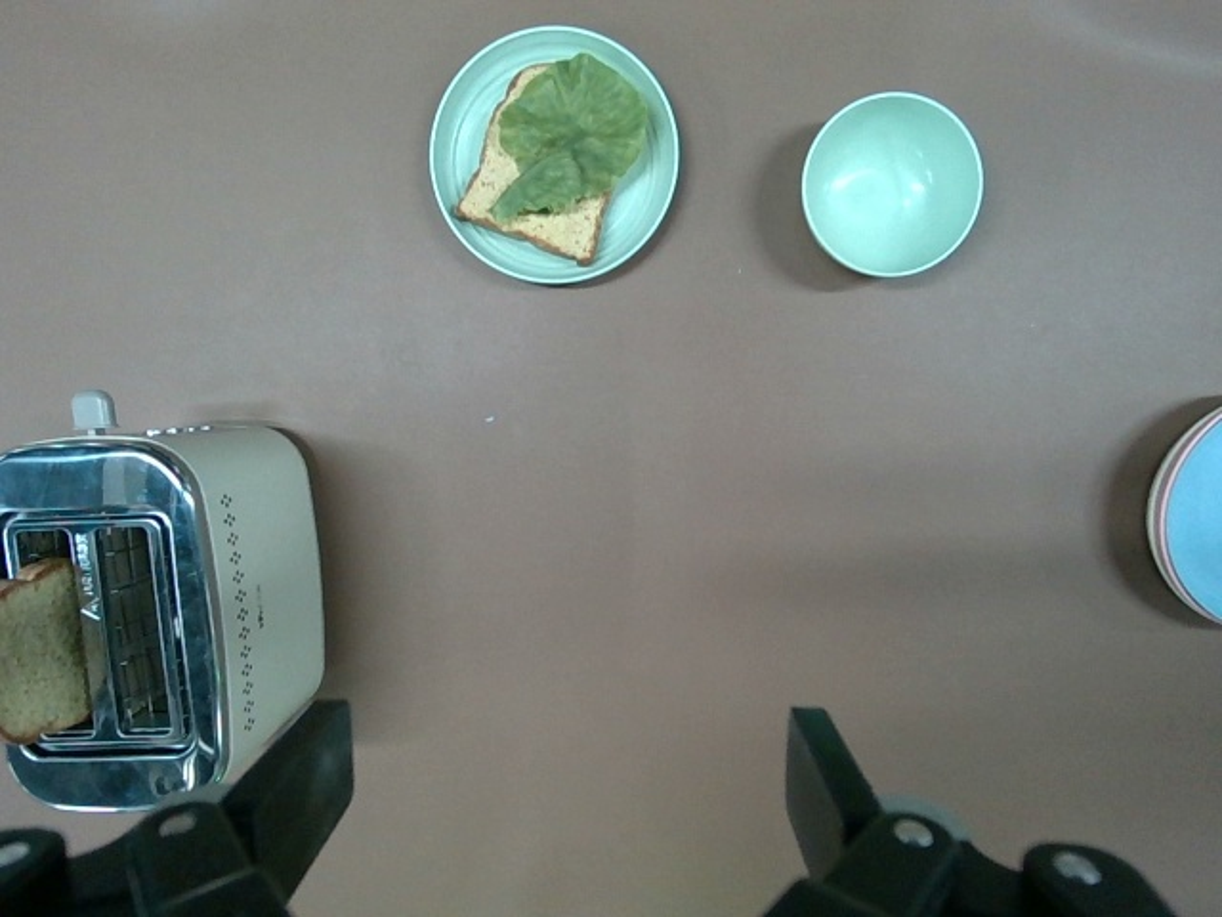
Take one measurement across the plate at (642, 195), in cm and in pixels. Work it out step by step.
Actual size ≈ 19.9 cm
Edges: (430, 154), (678, 154)
Size in the image = 678 - 430 = 248 px
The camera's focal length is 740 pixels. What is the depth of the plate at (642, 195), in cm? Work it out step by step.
Depth = focal length * actual size / size in the image = 740 * 19.9 / 248 = 59.4 cm
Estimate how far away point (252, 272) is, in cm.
62.5
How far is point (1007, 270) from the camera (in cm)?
60.6
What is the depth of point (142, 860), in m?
0.098
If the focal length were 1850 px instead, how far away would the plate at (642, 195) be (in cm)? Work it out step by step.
Depth = focal length * actual size / size in the image = 1850 * 19.9 / 248 = 148.4 cm
